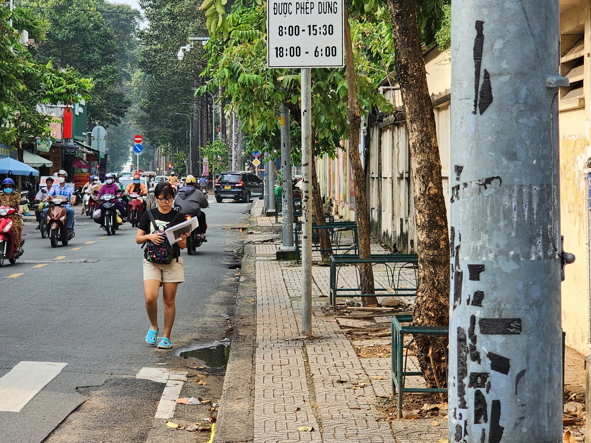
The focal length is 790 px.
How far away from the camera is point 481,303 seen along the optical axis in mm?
2705

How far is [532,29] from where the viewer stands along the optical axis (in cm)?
263

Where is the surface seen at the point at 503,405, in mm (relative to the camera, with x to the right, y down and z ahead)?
(711, 629, 2703)

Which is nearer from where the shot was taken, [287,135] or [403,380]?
[403,380]

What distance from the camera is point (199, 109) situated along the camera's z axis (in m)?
71.6

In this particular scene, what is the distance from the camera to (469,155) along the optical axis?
8.89 feet

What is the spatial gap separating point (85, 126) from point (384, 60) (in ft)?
149

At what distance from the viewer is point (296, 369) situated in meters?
6.33

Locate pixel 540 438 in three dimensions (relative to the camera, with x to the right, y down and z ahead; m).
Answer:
(0.84, 0.74, 2.69)

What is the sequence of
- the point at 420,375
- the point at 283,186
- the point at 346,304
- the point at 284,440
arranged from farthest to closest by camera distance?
the point at 283,186 > the point at 346,304 > the point at 420,375 > the point at 284,440

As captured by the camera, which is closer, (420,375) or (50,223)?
(420,375)

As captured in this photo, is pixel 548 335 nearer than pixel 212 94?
Yes

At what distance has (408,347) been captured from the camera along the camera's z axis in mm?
5617

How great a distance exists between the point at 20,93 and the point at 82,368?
21.0 m

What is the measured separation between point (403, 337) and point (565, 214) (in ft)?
6.11

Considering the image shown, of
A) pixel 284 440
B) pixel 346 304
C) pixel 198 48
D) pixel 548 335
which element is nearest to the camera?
pixel 548 335

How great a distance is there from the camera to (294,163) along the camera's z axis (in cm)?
2263

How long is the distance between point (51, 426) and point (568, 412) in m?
3.34

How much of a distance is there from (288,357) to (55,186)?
13.2 meters

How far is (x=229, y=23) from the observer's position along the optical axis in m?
8.18

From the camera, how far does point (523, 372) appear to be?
105 inches

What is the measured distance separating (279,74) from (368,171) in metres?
7.79

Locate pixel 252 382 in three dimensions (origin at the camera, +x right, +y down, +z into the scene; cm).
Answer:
(-33, 123, 605)
